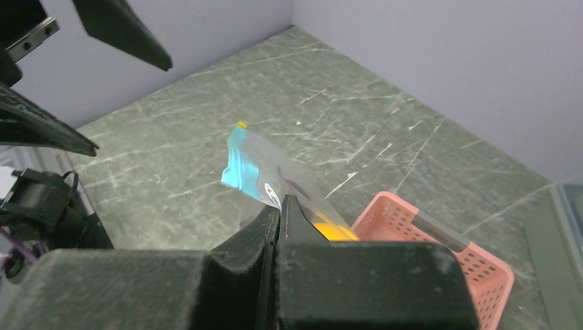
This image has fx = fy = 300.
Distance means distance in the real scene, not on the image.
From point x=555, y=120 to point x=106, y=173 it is 86 centimetres.
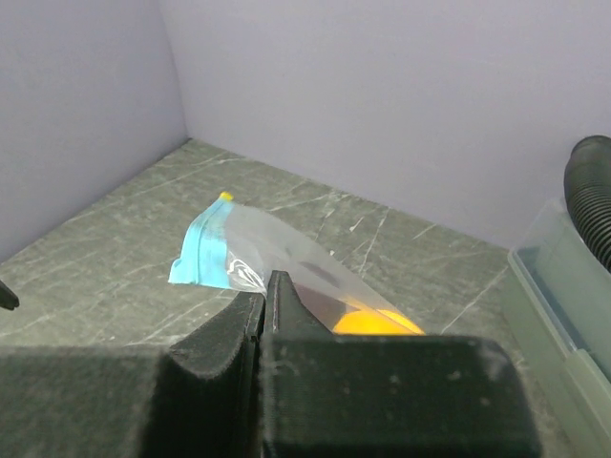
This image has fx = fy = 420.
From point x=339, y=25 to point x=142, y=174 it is 54 centimetres.
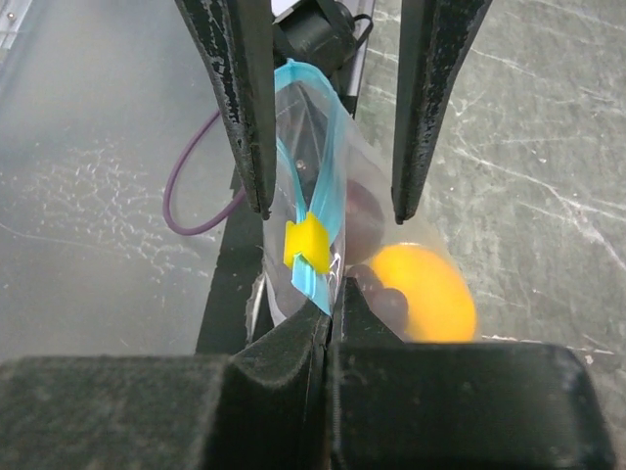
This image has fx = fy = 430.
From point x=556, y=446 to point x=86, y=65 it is 70 centimetres.
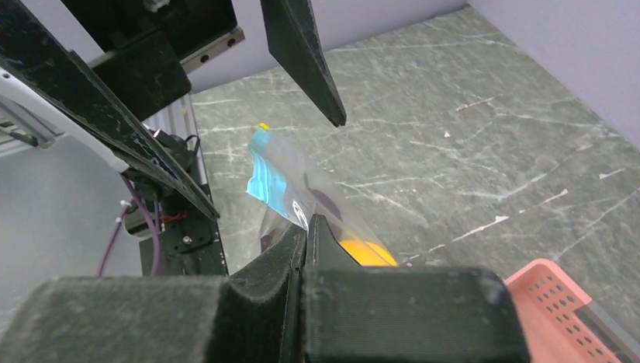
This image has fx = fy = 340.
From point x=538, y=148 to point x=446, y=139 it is 16 centimetres.
